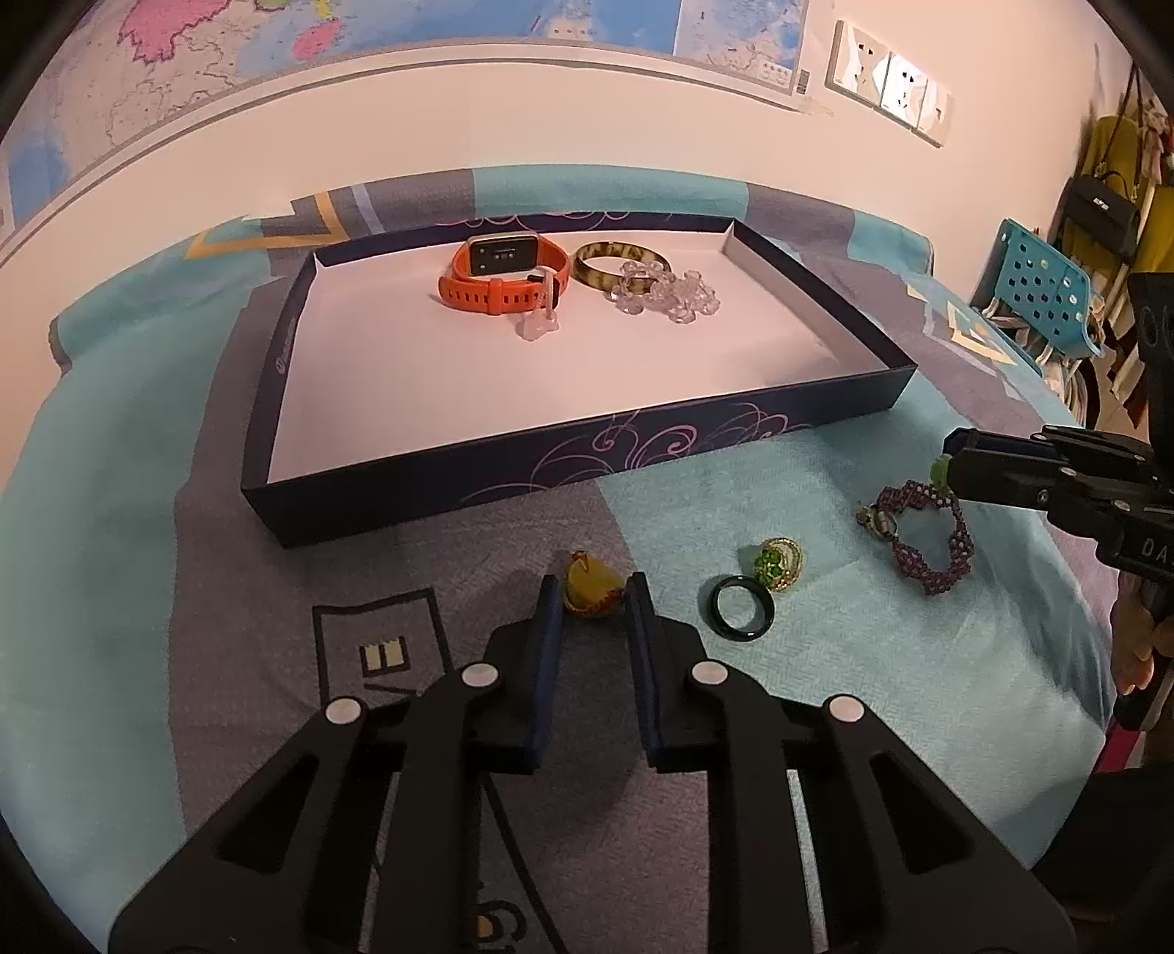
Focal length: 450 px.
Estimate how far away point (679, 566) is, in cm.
14.1
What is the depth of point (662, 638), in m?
0.090
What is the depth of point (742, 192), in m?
0.350
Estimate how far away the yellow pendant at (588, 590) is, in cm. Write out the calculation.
True size: about 1.7 cm
Edge pixels: (576, 614), (603, 561)
Apparent size = sqrt((603 - 576)^2 + (614 - 561)^2) = 59 px
Distance from the camera = focal length * true size / apparent size = 450 * 1.7 / 59 = 13.0 cm
